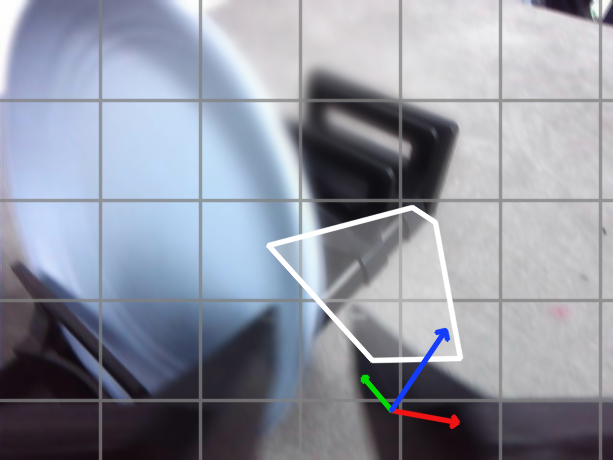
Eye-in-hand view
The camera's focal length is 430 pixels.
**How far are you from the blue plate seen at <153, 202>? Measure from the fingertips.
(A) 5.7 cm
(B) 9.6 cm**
(B) 9.6 cm

